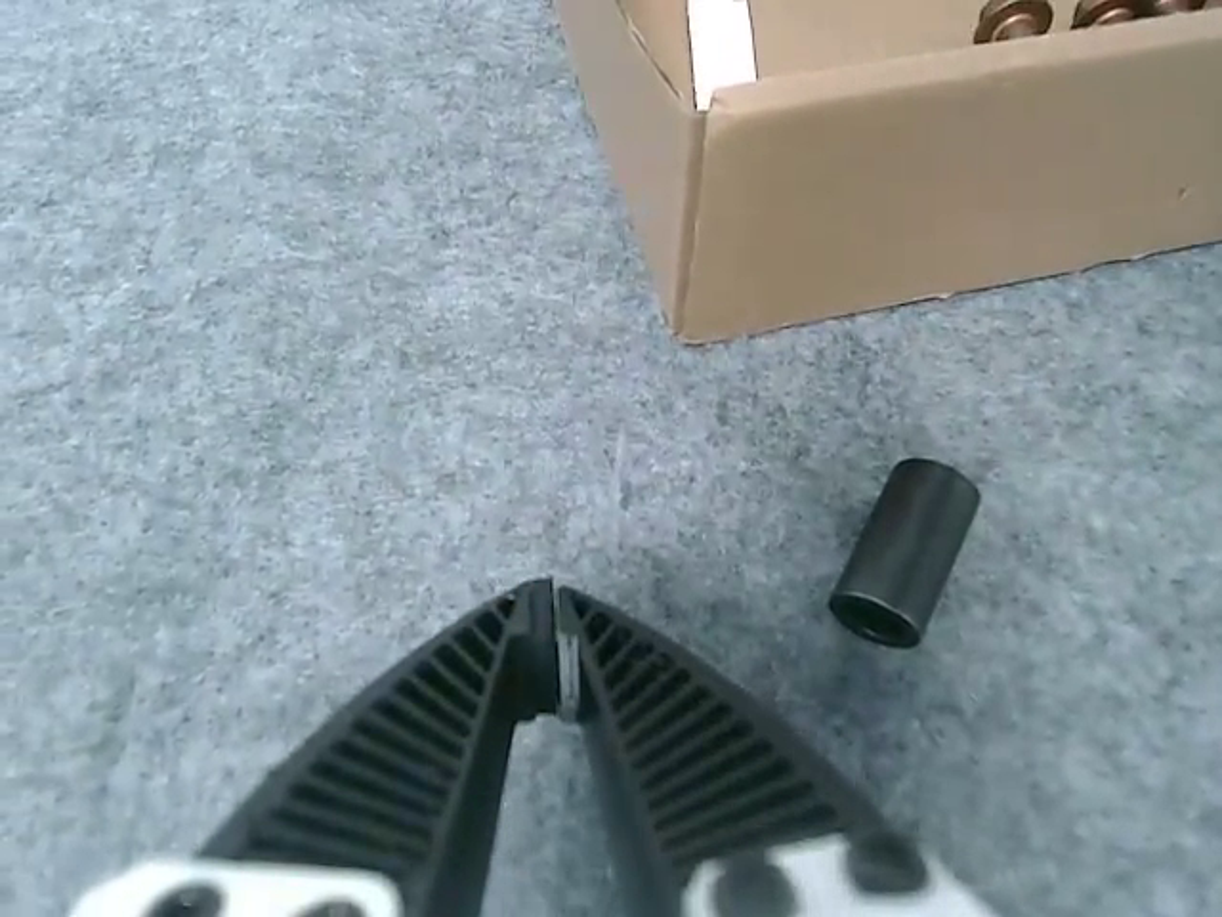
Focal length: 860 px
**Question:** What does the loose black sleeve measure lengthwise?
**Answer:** about 3.7 centimetres

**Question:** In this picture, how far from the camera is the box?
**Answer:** about 17.2 centimetres

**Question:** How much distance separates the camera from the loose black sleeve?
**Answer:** about 16.3 centimetres

